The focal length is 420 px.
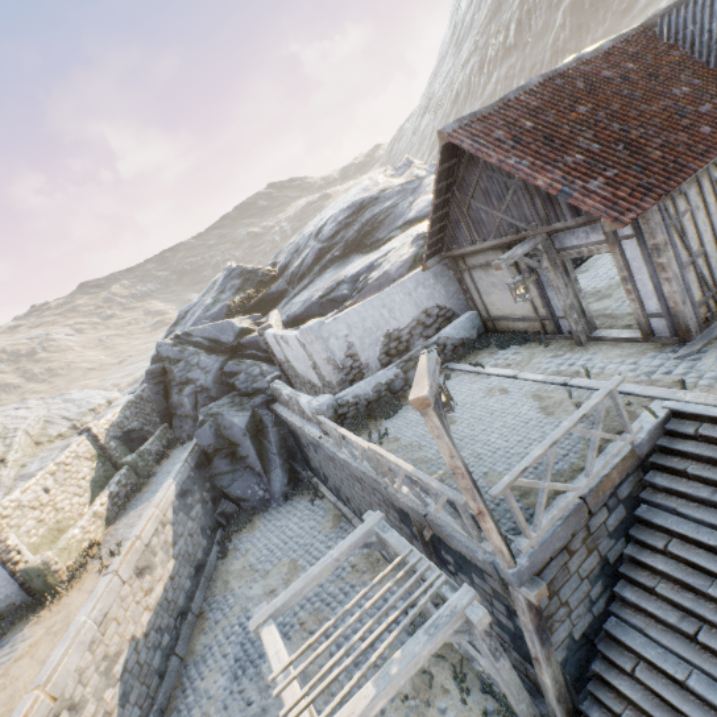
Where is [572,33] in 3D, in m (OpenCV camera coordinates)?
(37.00, -56.57, 73.05)

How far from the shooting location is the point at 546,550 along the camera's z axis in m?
6.42

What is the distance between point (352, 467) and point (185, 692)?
7.61 meters

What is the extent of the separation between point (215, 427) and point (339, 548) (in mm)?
11475

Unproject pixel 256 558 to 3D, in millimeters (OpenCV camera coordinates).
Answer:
(-3685, 7078, 15172)

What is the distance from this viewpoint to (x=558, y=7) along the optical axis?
76597 mm

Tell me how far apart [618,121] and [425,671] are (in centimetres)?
1219

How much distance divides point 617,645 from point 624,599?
26.9 inches

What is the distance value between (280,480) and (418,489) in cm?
1018

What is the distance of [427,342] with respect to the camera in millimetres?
13333

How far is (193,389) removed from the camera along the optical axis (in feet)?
63.4

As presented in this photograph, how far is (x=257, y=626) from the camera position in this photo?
25.9 feet

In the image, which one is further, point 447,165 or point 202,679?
point 202,679

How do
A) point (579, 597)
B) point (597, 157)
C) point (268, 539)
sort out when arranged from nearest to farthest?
point (579, 597) → point (597, 157) → point (268, 539)

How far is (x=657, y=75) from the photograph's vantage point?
33.8 feet

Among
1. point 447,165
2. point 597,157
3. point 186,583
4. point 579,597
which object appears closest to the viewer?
point 579,597

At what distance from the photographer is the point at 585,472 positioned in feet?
22.3

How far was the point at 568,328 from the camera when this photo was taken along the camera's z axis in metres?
11.0

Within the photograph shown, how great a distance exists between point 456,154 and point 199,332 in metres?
15.8

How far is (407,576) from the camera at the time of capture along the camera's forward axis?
9250 mm

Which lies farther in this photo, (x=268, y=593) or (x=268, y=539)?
(x=268, y=539)

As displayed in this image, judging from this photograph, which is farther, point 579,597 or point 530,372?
point 530,372

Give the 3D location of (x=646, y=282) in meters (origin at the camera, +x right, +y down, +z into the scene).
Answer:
(5.72, -1.54, 8.72)
